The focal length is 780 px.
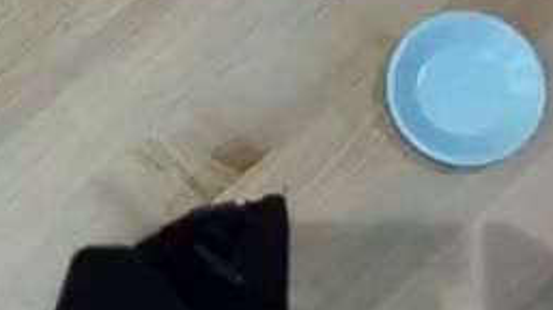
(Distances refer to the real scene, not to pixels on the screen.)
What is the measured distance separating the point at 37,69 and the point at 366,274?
0.194 m

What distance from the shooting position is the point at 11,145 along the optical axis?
0.392 metres

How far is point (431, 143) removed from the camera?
384 mm

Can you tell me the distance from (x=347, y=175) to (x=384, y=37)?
2.93 inches

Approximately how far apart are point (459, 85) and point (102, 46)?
18.2 cm

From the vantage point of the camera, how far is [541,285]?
0.381 metres

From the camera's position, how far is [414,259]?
0.383 meters

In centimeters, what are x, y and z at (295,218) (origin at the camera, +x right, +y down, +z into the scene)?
(1.0, 3.1, 38.6)

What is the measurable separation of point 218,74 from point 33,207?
0.113m

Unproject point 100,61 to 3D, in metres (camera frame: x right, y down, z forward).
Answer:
(-0.089, -0.047, 0.400)

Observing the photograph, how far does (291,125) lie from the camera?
1.294ft

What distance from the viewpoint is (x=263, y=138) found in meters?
0.393

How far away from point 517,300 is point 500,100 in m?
0.099

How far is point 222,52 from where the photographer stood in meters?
0.401

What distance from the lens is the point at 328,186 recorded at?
38.9cm

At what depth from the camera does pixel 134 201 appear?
38.7cm

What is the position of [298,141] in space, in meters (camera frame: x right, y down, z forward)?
(0.011, -0.007, 0.393)
